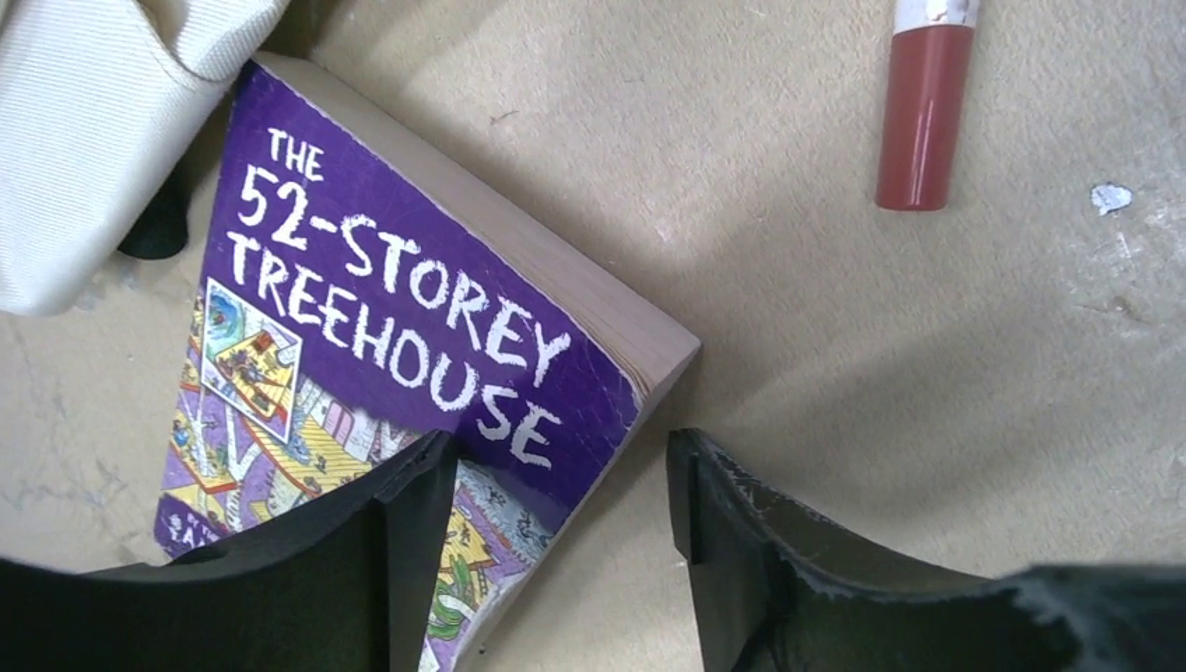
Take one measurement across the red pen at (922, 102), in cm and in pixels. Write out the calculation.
Actual size: about 1.2 cm
Edge pixels: (886, 98), (961, 108)
Size in pixels = sqrt((961 - 886)^2 + (108 - 98)^2) = 76 px
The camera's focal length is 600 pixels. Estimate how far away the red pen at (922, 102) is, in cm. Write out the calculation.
Distance = focal length * actual size / size in pixels = 600 * 1.2 / 76 = 9.5 cm
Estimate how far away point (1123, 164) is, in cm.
10.2
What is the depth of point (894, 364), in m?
0.127
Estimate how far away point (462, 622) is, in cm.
16.7
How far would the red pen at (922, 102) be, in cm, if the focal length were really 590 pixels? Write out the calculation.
Distance = focal length * actual size / size in pixels = 590 * 1.2 / 76 = 9.3 cm
